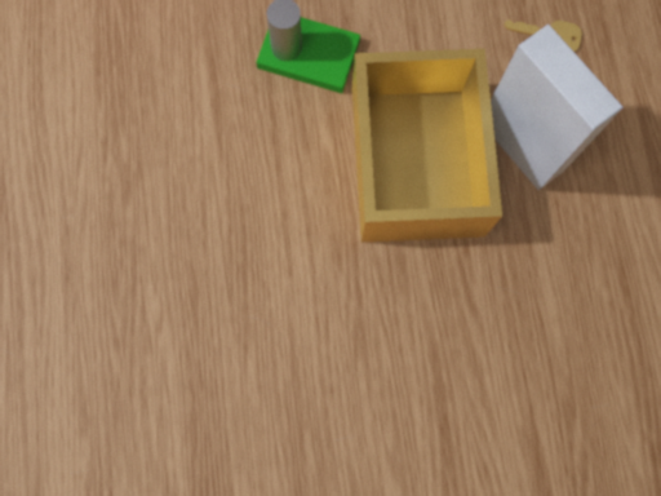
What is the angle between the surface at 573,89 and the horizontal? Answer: approx. 0°
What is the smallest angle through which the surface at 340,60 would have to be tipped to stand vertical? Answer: approx. 90°
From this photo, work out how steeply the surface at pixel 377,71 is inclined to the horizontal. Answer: approx. 90°
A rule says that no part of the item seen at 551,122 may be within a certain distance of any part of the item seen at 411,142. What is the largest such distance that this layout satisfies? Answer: approx. 0.4 cm
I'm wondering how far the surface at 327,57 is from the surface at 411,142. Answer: approx. 8.4 cm
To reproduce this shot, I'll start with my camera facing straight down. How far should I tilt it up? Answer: approx. 13°
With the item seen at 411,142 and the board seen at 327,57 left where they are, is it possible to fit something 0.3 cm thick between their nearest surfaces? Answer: yes
